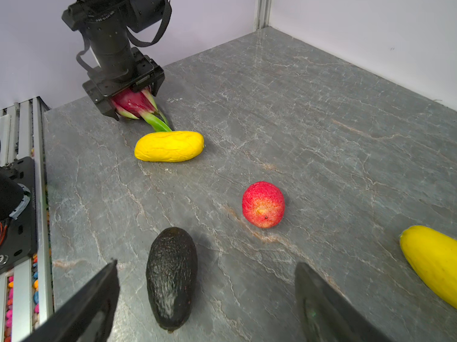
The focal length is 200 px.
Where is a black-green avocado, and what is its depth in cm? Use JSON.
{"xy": [173, 261], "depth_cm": 21.3}
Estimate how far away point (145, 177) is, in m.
0.351
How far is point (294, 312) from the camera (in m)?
0.224
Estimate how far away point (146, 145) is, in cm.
34.4
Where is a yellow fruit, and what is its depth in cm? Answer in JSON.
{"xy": [173, 146], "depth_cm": 33.0}
